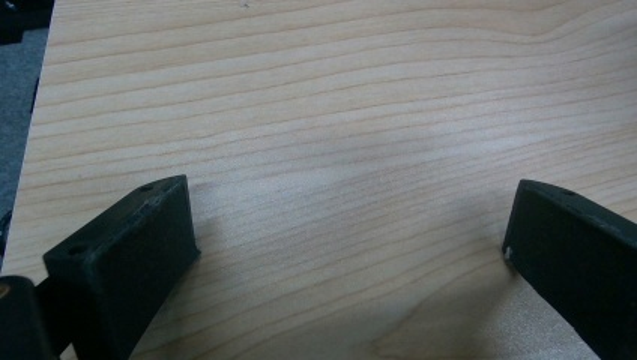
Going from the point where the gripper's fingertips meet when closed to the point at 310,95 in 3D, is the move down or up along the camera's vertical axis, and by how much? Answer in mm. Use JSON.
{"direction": "up", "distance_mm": 39}

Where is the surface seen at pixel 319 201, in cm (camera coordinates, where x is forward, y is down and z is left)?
(10.4, 0.7, 0.0)

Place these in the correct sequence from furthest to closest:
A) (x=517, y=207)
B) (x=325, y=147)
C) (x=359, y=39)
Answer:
(x=359, y=39) → (x=325, y=147) → (x=517, y=207)

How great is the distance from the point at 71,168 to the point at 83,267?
74 mm

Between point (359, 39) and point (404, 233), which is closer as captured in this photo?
point (404, 233)

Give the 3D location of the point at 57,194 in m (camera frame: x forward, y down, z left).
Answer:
(0.105, 0.005, 0.085)

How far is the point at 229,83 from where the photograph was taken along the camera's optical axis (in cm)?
12.5

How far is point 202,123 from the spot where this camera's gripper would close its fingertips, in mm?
58

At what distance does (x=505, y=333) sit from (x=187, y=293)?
89 millimetres

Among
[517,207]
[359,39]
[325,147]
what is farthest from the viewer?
[359,39]

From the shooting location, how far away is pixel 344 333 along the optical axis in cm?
8.8

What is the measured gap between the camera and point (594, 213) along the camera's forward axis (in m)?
0.065

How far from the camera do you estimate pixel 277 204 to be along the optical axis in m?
0.104

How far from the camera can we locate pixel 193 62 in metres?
0.129

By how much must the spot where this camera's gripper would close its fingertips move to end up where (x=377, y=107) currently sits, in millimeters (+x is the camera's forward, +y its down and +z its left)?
(7, -34, -12)

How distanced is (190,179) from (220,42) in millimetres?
62

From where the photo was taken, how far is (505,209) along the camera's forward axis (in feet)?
0.339

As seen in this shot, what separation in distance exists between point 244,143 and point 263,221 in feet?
0.097

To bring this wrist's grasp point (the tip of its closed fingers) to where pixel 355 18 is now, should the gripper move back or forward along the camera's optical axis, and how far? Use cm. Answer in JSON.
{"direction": "forward", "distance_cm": 2.6}

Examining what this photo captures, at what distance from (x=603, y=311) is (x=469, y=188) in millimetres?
50

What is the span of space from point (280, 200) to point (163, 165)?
42 mm

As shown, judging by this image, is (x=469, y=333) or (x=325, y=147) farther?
(x=325, y=147)

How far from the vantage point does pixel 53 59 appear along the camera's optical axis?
0.129 meters

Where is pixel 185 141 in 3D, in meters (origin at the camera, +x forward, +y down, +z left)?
(0.113, -0.013, 0.046)

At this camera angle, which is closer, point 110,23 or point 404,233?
point 404,233

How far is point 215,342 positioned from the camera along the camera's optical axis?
8.7cm

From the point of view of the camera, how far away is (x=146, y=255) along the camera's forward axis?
0.218 ft
